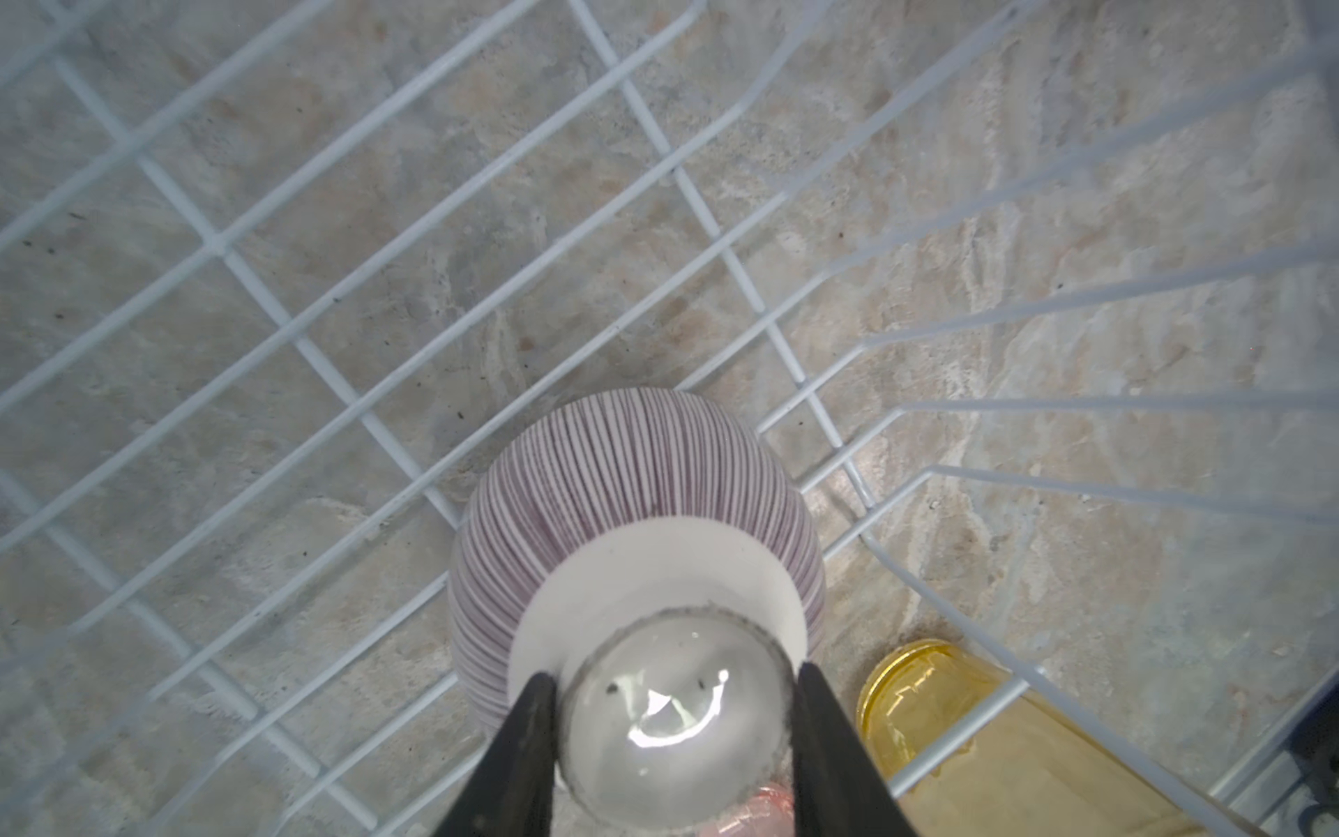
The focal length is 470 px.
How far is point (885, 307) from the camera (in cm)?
17.6
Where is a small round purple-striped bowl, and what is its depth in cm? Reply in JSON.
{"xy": [634, 483], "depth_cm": 10.7}
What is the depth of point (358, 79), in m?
0.139
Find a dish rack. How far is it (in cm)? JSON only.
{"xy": [328, 789], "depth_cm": 17.2}
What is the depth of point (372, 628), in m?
0.165
